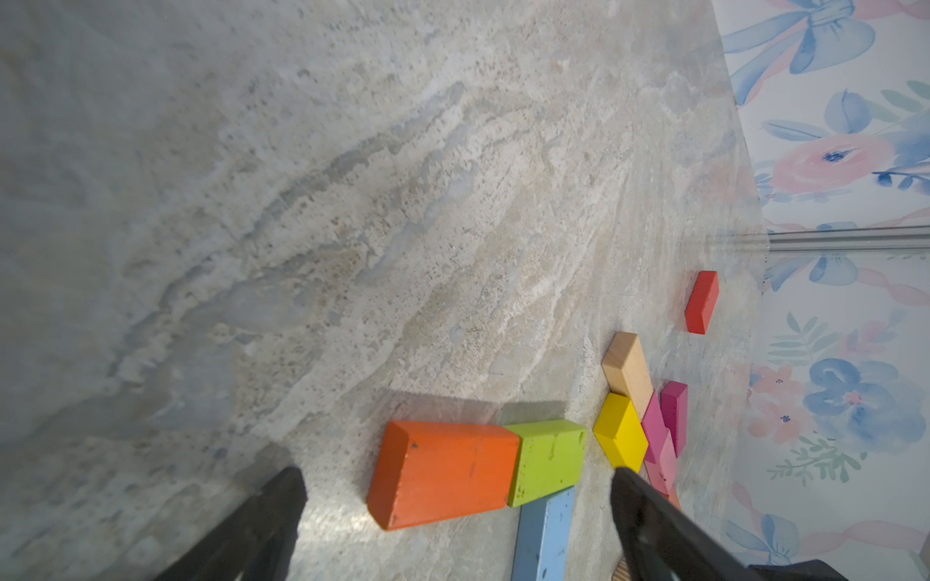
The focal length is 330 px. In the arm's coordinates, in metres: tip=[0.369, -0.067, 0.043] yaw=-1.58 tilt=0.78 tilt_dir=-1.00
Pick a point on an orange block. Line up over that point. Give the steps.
Orange block: at (442, 472)
Going straight down, the gripper lands at: (427, 455)
Offset right in the image ~ 0.006 m
Offset up in the image ~ -0.008 m
Image right, in the arm's axes = (cos(yaw), sin(yaw)) = (cos(-1.58), sin(-1.58)) = (-0.009, -1.000)
Image up, in the arm's axes = (-sin(yaw), cos(yaw)) = (1.000, -0.009)
Move = offset right * image right + offset up * image up = 0.006 * (-0.009, -1.000) + (-0.008) * (1.000, -0.009) = (-0.008, -0.006) m
Target = tip + move = (0.369, -0.067) + (-0.008, -0.006) = (0.361, -0.073) m
Distance to move = sqrt((-0.008)**2 + (-0.006)**2) = 0.010 m
Lined up before the move (within 0.02 m)? 0.010 < 0.02, so yes
